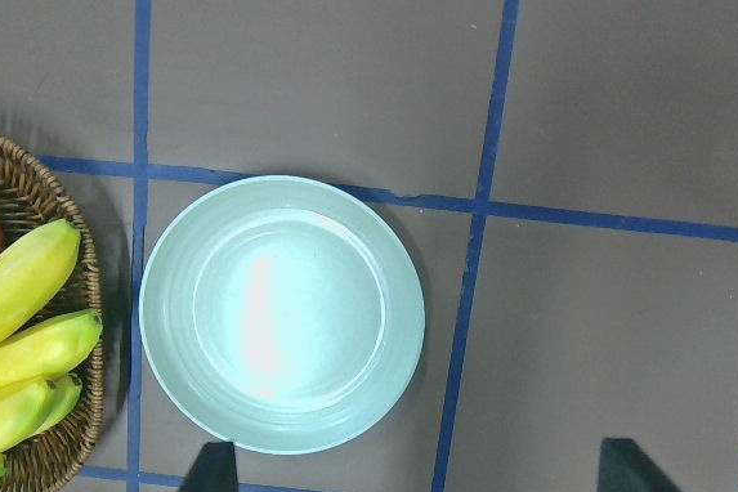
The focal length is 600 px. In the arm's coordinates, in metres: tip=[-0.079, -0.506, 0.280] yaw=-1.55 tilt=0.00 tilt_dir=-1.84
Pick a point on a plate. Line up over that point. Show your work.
Plate: at (281, 296)
Spot straight below the gripper: (397, 284)
Offset right in the image ≈ -0.082 m
Offset up in the image ≈ -0.009 m
Image right, in the arm's axes = (cos(yaw), sin(yaw)) = (cos(-1.55), sin(-1.55)) = (0.021, -1.000)
Image up, in the arm's axes = (-sin(yaw), cos(yaw)) = (1.000, 0.021)
Move = offset right · image right + offset up · image up = -0.082 · (0.021, -1.000) + (-0.009) · (1.000, 0.021) = (-0.011, 0.082) m
New position = tip + move = (-0.079, -0.506) + (-0.011, 0.082) = (-0.090, -0.424) m
Distance to move = √((-0.011)² + 0.082²) = 0.083 m
Already lined up (within 0.02 m)? 0.083 ≥ 0.02, so no
